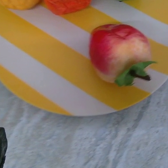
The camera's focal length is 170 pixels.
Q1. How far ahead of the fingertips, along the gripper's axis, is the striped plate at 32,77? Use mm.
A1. about 100 millimetres

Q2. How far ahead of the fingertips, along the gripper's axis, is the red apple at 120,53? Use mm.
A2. about 74 millimetres

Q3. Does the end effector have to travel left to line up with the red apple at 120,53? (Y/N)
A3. N

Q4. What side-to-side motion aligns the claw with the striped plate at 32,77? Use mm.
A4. left 64 millimetres

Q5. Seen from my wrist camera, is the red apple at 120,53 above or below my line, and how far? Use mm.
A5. up 22 millimetres

